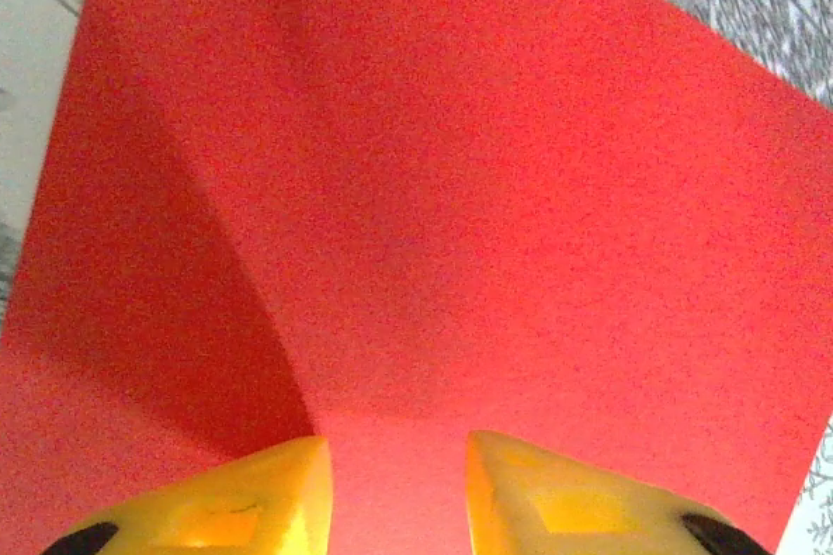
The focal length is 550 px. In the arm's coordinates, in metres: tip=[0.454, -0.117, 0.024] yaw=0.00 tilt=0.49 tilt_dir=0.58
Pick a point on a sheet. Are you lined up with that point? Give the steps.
Sheet: at (496, 203)
Going straight down, the gripper lands at: (388, 446)
Gap right in the picture: about 0.021 m
Gap up in the picture: about 0.043 m
Picture right, in the arm's axes = (cos(yaw), sin(yaw)) = (cos(0.00), sin(0.00)) = (1.000, 0.000)
Picture up, in the arm's axes = (-sin(yaw), cos(yaw)) = (0.000, 1.000)
Move = gap right * picture right + gap up * picture up = 0.021 * (1.000, 0.000) + 0.043 * (0.000, 1.000) = (0.021, 0.043) m
Goal = tip + move = (0.454, -0.117) + (0.021, 0.043) = (0.475, -0.074) m
Length of the move = sqrt(0.021^2 + 0.043^2) = 0.048 m
Lined up (within 0.02 m)? 0.048 >= 0.02, so no
